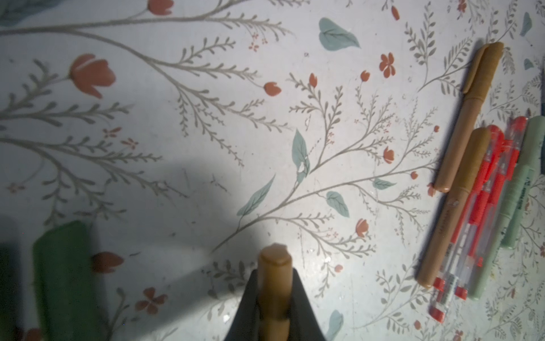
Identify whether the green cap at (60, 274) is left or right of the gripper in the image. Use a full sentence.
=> To reach the green cap at (60, 274), the hand has to go left.
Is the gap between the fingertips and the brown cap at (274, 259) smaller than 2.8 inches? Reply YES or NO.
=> YES
